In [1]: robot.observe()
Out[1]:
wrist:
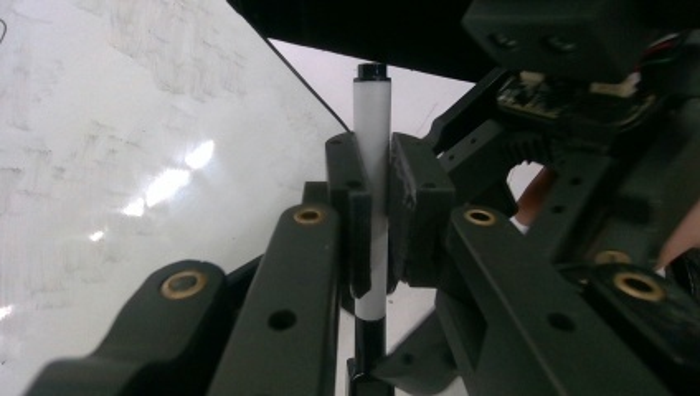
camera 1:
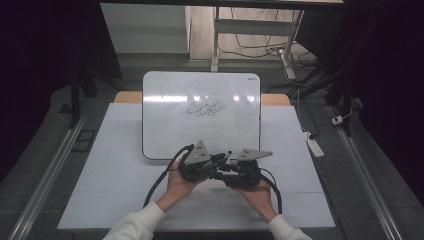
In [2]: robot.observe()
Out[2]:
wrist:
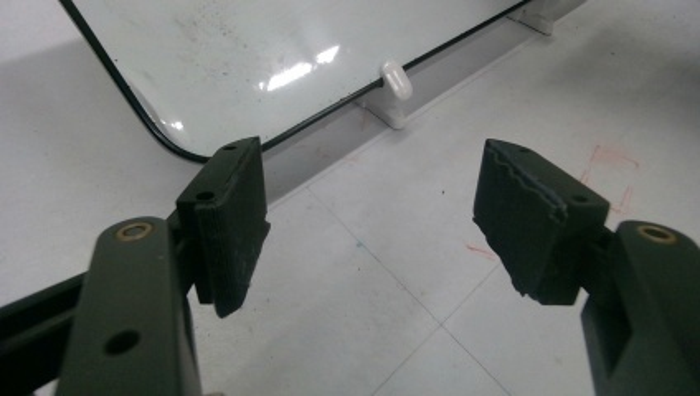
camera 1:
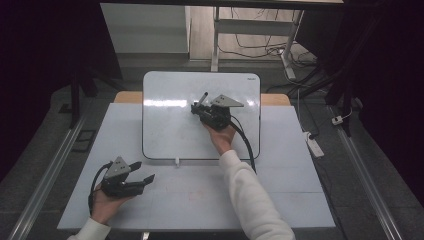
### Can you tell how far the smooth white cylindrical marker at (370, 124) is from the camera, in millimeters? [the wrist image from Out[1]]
106

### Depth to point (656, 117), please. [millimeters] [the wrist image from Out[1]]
112

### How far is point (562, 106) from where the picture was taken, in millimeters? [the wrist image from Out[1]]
125

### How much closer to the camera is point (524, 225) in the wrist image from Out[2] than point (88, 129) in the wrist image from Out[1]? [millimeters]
84

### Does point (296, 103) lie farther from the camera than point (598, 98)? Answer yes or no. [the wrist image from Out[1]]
yes

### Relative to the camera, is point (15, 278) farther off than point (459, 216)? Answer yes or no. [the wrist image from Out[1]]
yes

